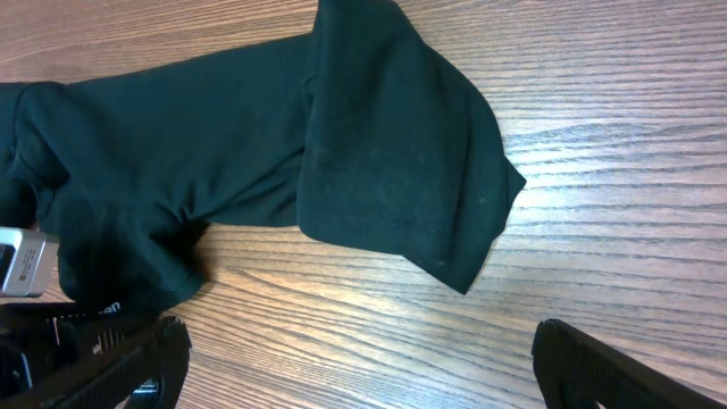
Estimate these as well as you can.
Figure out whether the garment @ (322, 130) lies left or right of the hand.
Left.
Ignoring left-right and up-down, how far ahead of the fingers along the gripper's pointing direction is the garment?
0.167 m.
